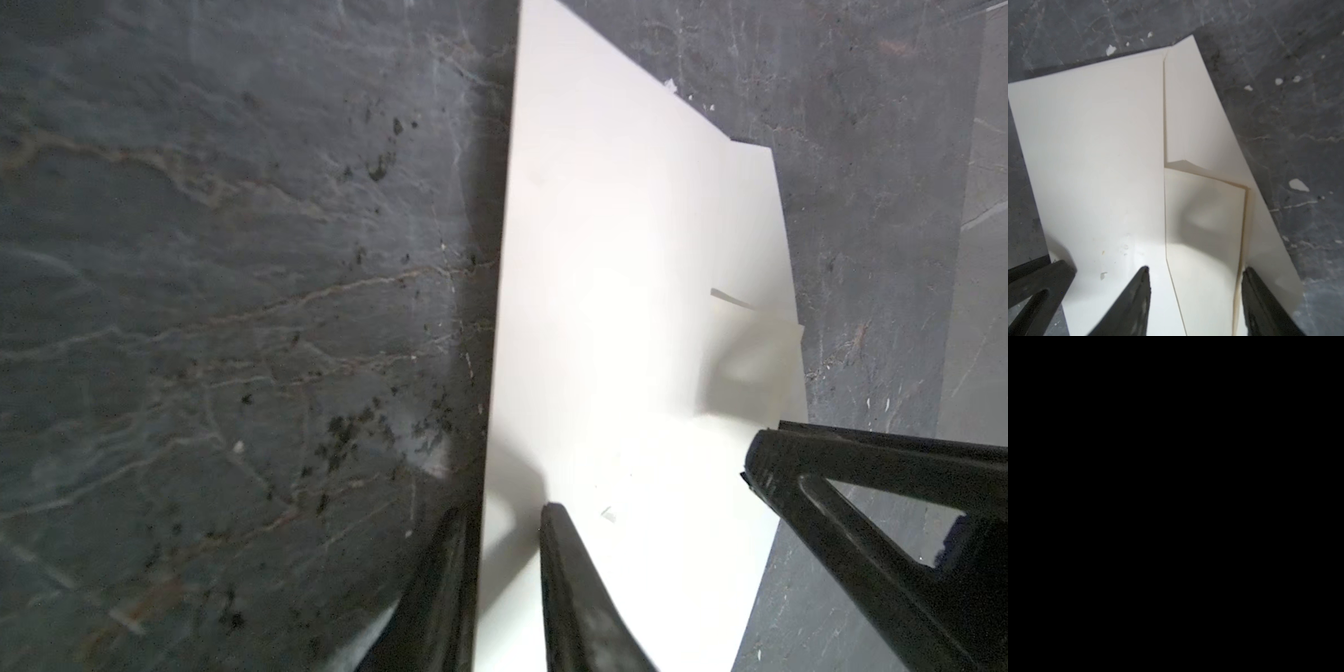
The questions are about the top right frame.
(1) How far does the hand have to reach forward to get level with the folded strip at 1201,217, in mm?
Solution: Around 21 millimetres to go.
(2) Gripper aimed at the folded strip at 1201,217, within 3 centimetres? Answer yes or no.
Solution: yes
